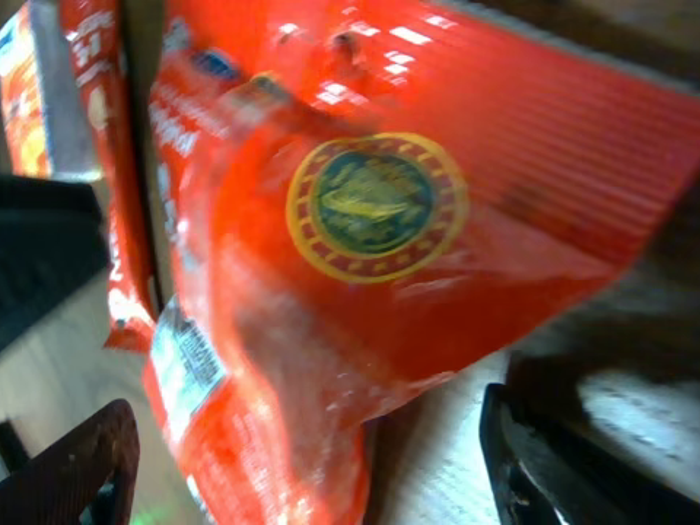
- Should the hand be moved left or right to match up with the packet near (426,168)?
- right
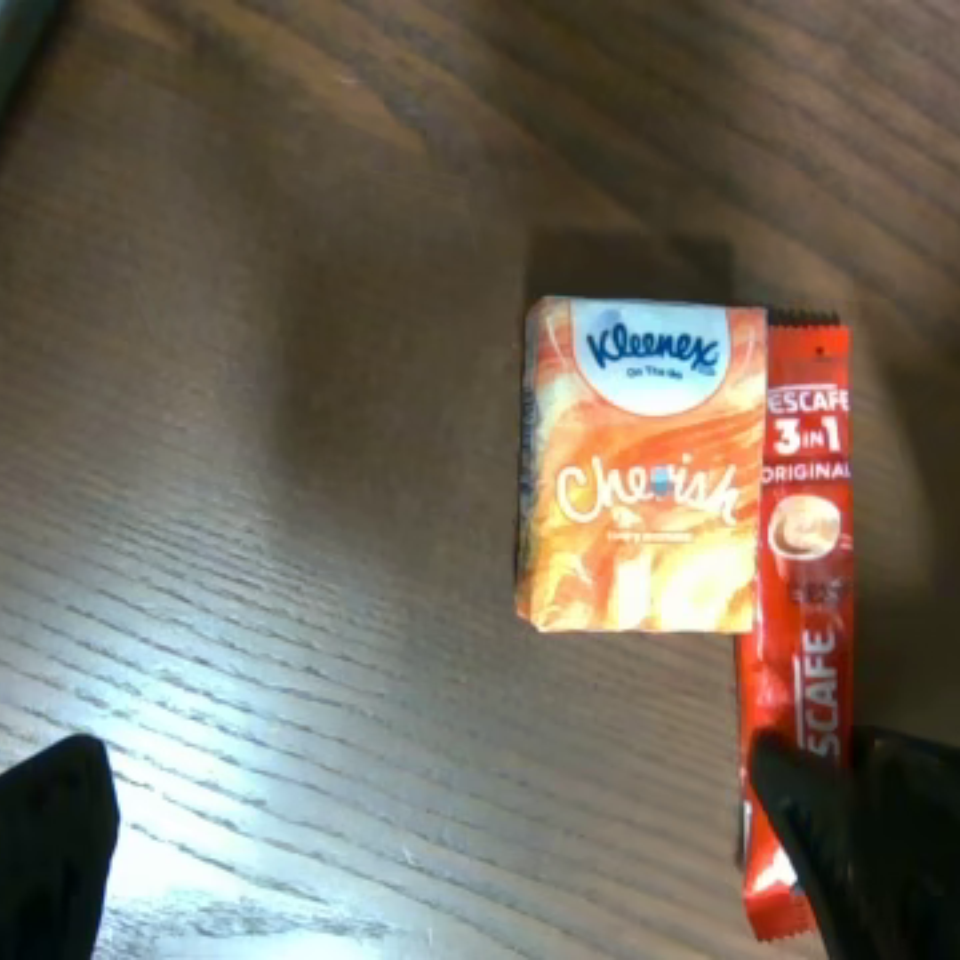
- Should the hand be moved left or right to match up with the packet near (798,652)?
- right
